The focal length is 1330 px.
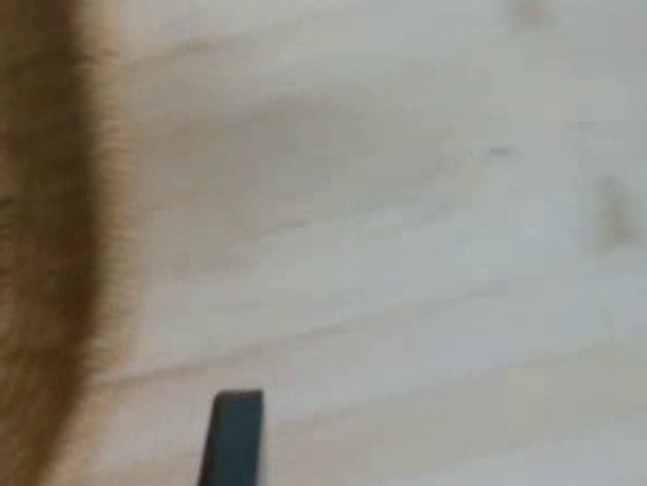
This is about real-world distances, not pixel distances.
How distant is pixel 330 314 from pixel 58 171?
0.292ft

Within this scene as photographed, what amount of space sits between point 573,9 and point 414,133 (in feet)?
0.208

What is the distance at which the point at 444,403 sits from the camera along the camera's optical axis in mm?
388

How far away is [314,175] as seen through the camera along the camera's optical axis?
1.316 feet

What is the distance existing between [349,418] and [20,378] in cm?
9.3

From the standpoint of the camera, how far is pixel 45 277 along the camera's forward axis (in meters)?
0.373

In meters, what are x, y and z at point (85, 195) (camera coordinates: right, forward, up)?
(-0.063, 0.354, 0.013)

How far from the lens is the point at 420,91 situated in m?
0.405

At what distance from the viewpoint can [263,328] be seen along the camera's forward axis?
393 mm

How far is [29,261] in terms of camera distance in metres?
0.378

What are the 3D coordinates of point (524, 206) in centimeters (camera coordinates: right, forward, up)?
(6.0, 39.8, 1.1)

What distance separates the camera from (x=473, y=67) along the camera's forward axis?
406mm

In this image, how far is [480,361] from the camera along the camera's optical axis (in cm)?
39.0

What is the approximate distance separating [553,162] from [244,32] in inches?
4.03

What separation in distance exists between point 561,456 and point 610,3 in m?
0.139

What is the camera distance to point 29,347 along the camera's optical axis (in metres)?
0.372

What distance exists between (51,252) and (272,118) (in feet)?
0.260

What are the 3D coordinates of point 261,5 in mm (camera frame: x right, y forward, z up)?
(-19, 409, 73)
